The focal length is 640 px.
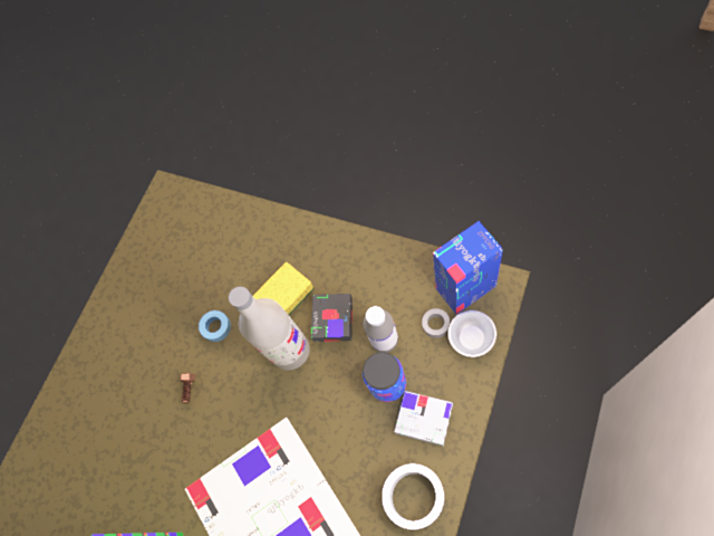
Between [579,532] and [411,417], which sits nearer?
[411,417]

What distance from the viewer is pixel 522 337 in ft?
6.386

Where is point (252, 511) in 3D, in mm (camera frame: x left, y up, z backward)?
(177, -416, -1101)

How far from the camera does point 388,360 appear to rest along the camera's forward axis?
1.054 m

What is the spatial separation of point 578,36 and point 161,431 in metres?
2.030

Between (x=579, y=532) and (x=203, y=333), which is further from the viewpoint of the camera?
(x=579, y=532)

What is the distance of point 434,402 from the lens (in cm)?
110.0

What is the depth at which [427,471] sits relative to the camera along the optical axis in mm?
1037

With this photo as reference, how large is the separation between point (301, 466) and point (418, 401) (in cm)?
23.3

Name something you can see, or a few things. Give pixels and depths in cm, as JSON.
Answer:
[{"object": "sponge", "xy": [286, 288], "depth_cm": 121.2}, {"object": "bolt", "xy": [186, 386], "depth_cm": 118.5}, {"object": "box", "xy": [466, 267], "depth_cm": 102.4}]

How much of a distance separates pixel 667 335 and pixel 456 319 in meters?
1.067

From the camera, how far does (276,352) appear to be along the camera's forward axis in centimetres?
107.1

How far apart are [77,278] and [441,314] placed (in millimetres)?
1552

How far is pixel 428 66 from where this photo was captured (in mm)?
2383

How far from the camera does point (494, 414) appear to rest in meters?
1.873

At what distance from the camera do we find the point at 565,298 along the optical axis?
6.474 ft

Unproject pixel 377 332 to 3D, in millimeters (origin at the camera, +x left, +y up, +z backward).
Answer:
(-35, -108, -1069)

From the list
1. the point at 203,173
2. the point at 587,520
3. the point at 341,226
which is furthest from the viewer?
the point at 203,173
